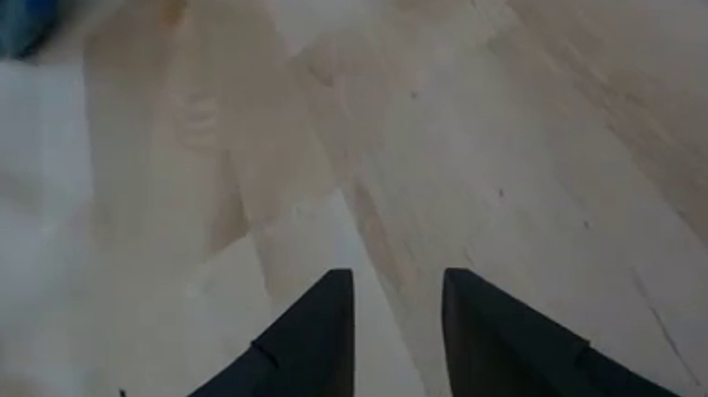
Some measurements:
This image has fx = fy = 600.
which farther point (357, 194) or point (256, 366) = point (357, 194)
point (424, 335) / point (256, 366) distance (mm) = 125
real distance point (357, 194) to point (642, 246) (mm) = 96
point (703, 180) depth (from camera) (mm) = 161
